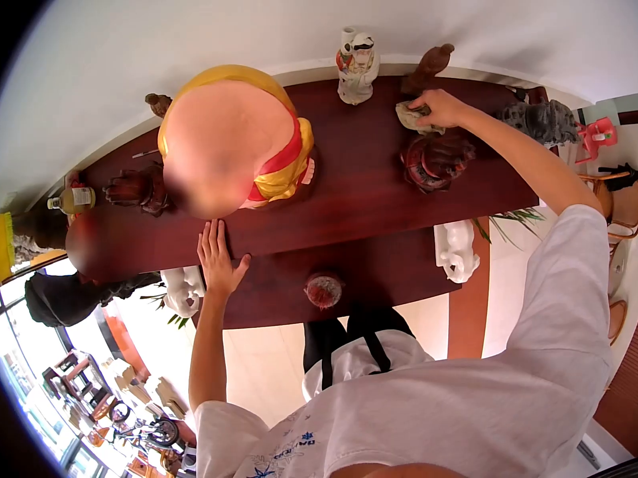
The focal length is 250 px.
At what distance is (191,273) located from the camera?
852 millimetres

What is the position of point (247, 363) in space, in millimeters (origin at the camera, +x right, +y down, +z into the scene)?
(-605, 1001, 1754)

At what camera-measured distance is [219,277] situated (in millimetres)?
539

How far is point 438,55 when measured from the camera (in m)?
0.307

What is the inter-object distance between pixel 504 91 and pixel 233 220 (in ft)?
2.777

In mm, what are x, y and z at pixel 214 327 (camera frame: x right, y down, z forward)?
(-224, 185, 461)

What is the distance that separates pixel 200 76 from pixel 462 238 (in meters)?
0.732

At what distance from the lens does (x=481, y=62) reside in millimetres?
386

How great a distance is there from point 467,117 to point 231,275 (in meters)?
0.584

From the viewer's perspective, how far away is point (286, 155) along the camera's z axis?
0.772ft

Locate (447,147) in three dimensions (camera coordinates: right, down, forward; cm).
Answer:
(20.9, -15.3, 34.7)

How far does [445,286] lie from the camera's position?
0.822 metres

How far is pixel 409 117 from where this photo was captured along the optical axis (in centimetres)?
47.2

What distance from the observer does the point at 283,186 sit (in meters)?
0.265

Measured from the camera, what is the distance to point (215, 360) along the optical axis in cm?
41.0
